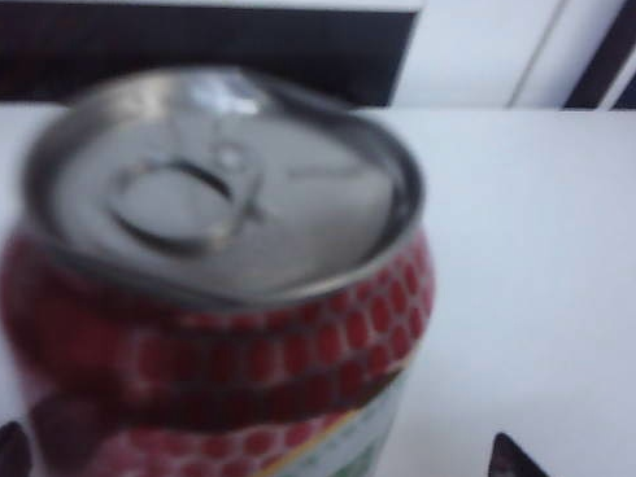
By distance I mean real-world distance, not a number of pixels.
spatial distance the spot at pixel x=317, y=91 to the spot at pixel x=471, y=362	6.0 inches
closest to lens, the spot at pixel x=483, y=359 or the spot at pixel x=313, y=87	the spot at pixel x=483, y=359
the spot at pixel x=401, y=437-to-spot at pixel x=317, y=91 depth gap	4.2 inches
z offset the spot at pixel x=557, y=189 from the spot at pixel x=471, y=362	2.7 inches
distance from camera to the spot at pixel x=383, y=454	7.0 inches
